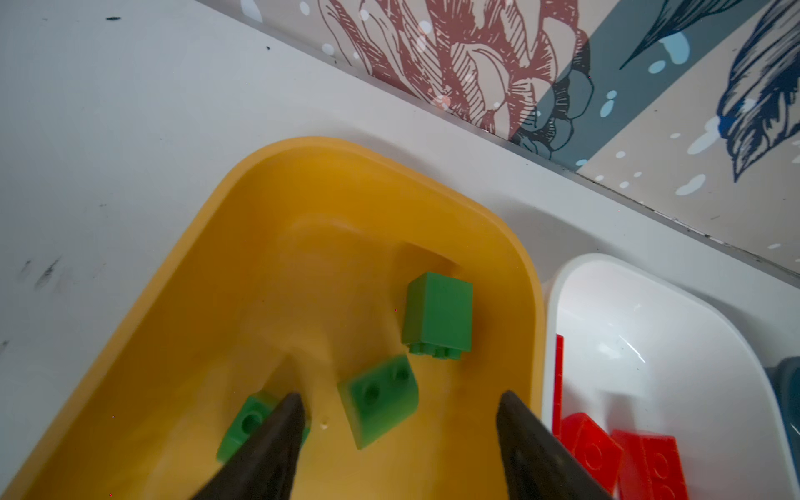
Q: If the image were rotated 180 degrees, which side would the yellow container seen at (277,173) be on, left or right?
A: right
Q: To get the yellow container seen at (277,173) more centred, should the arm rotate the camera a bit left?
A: yes
